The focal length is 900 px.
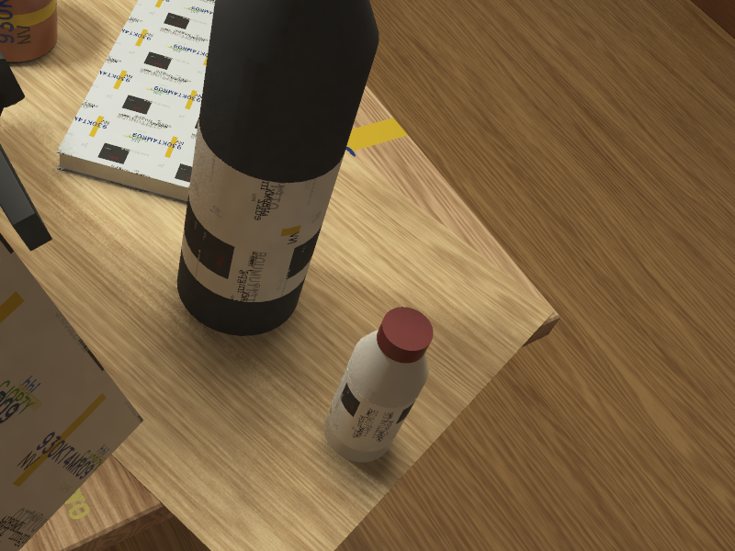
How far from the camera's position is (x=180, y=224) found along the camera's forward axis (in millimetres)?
672

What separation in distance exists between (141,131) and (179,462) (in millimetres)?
271

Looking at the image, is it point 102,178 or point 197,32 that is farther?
point 197,32

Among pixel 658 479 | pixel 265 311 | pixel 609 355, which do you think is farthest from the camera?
pixel 609 355

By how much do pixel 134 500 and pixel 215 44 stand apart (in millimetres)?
269

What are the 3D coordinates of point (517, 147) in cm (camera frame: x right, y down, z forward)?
(32.0, -27.3, 192.4)

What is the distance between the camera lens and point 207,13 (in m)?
0.80

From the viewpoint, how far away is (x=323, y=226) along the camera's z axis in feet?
2.31

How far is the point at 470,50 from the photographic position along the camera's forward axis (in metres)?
2.10

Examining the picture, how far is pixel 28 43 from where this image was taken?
0.72 m

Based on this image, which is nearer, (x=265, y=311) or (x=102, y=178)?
(x=265, y=311)

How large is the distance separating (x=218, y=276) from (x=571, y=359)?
1.13m

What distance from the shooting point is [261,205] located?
521mm

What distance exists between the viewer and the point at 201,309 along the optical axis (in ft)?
2.01

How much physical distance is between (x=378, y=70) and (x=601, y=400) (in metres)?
0.87

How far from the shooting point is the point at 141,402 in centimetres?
57.5

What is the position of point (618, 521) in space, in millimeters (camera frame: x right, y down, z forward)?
(395, 386, 1419)
